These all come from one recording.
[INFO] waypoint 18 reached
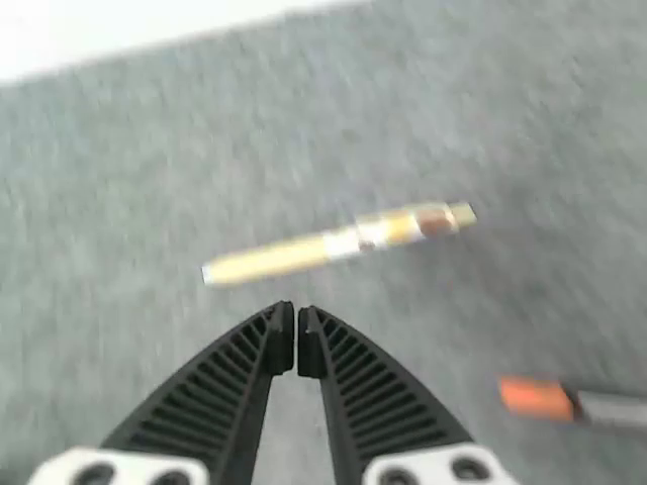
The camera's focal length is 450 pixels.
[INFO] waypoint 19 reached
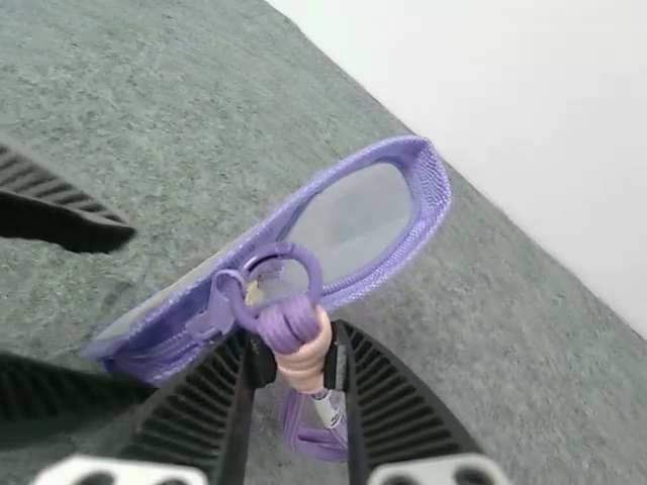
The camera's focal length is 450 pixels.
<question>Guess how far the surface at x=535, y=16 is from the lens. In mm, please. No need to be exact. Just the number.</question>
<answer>389</answer>
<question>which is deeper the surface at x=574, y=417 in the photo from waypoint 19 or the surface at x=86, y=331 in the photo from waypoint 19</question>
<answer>surface at x=574, y=417 in the photo from waypoint 19</answer>
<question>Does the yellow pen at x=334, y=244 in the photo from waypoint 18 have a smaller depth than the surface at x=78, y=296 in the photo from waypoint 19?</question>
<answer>yes</answer>
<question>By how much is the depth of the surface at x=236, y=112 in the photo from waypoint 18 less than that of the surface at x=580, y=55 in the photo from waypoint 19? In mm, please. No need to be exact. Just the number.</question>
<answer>86</answer>
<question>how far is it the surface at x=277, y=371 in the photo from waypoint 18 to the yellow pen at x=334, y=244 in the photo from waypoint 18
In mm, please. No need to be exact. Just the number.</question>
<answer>141</answer>
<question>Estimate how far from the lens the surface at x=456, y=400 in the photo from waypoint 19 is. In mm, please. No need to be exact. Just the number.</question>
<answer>363</answer>
